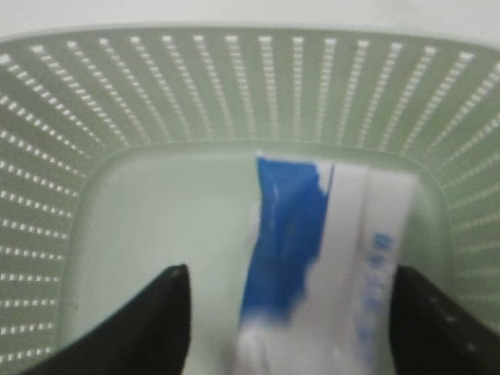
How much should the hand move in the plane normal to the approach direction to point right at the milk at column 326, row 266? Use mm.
right: 19, down: 45
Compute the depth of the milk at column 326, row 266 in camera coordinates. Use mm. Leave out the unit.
221
